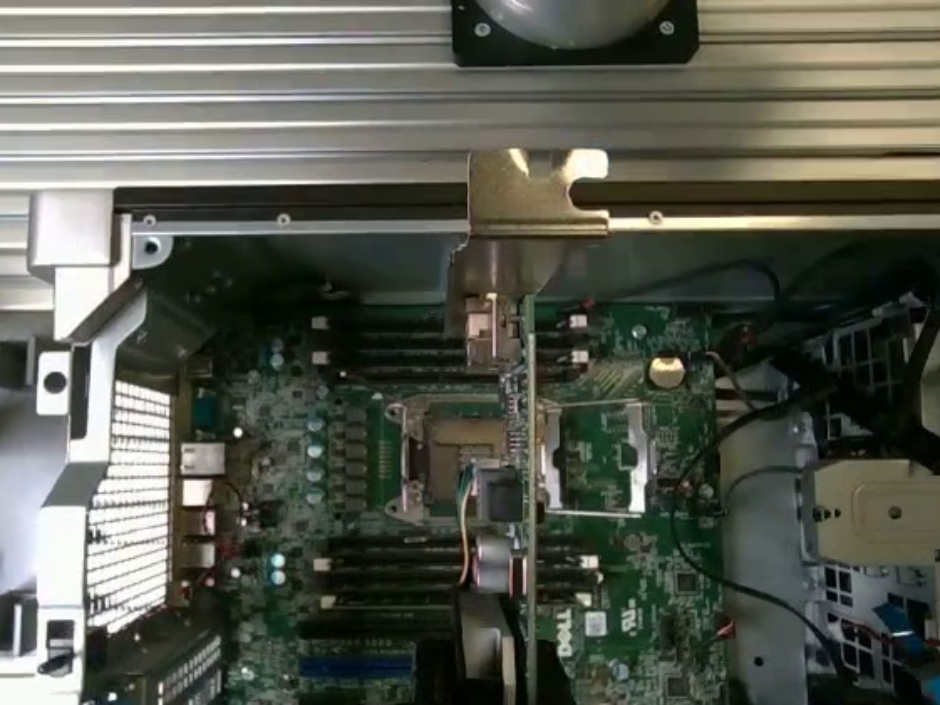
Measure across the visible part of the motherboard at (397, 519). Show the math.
Real span ≈ 26.4 cm
Opposite edges: (204, 517), (668, 524)
Span in pixels = sqrt((668 - 204)^2 + (524 - 517)^2) = 464 px
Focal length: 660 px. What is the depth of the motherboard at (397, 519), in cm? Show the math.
Distance = focal length * real span / span in pixels = 660 * 26.4 / 464 = 37.6 cm
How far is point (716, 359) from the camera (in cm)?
36.3
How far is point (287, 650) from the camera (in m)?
0.38
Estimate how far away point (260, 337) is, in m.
0.39
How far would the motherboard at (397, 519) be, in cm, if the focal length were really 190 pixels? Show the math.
Distance = focal length * real span / span in pixels = 190 * 26.4 / 464 = 10.8 cm
